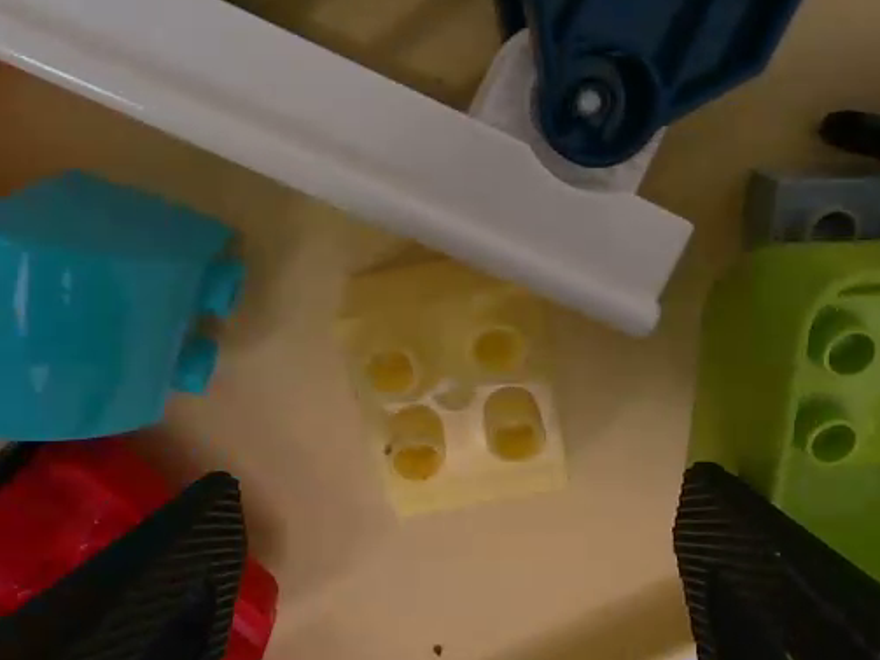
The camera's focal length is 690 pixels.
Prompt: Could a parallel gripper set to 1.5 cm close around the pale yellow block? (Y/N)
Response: N.

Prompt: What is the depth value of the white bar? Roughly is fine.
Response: 8 cm.

